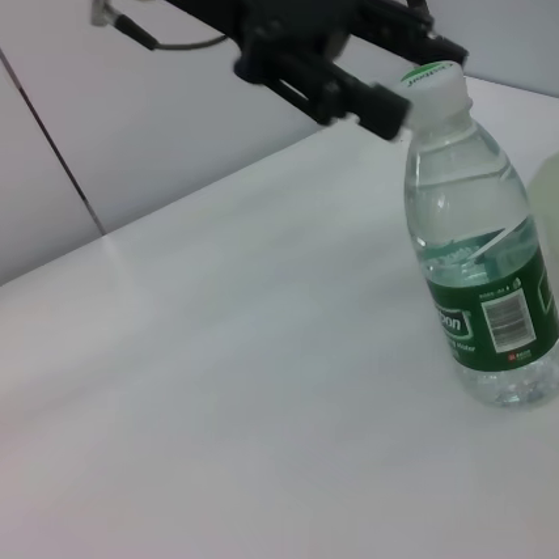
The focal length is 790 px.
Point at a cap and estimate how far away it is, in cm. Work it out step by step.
Position in the image: (432, 87)
Opposite edges: (425, 66), (442, 122)
Size in pixels = sqrt((442 - 425)^2 + (122 - 66)^2) = 59 px
Physical size: about 2.7 cm
Distance from the camera = focal length * physical size / size in pixels = 790 * 2.7 / 59 = 36.2 cm
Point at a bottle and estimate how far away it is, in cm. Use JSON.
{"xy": [468, 211], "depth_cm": 36.8}
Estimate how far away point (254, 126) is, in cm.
88.7
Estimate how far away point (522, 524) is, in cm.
35.7
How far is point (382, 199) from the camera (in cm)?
70.1
